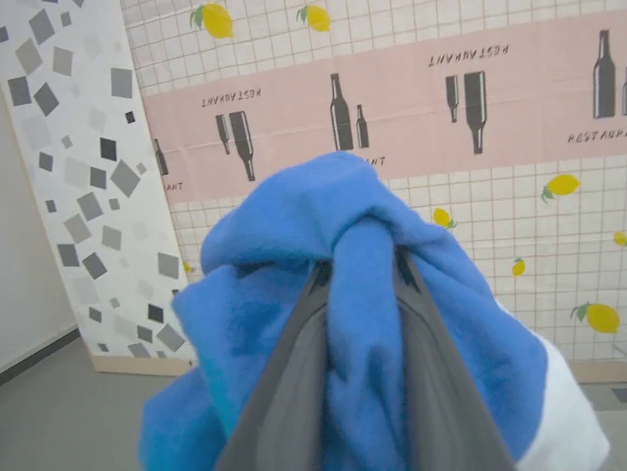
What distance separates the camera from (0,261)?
53.63 inches

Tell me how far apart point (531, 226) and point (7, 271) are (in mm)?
1895

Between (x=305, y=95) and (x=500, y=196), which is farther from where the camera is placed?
(x=305, y=95)

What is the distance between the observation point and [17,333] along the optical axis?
1425 millimetres

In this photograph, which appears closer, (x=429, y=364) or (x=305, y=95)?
(x=429, y=364)

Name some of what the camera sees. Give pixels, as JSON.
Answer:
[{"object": "garment", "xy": [358, 209]}]

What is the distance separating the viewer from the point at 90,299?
119.9 cm

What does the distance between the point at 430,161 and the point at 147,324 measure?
1.055 m

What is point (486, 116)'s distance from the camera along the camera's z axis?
67.8 centimetres

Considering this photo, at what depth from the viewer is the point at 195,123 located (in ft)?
2.881

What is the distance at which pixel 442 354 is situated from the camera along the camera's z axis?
61mm

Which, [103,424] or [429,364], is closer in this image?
[429,364]

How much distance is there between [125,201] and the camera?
1.019 m

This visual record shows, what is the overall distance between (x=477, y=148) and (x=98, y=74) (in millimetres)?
1023

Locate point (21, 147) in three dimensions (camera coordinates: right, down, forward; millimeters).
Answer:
(-922, -278, 1067)

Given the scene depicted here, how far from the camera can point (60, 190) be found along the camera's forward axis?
42.46 inches

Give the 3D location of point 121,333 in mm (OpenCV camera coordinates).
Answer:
(-680, 346, 1212)

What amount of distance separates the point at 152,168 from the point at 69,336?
3.797 feet
